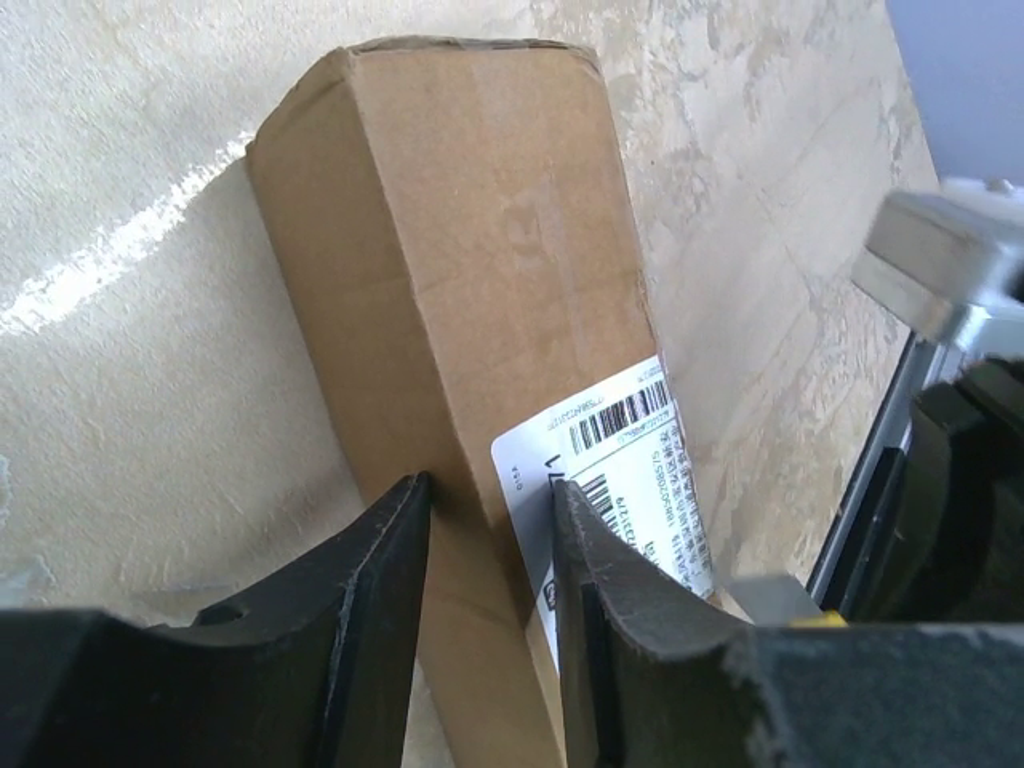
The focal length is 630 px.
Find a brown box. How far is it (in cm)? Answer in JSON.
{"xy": [439, 183], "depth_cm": 12.2}
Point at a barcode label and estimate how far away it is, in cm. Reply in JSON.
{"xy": [642, 404], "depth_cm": 16.6}
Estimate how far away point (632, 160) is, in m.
0.266
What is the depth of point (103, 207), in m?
0.149
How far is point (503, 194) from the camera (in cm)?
13.2
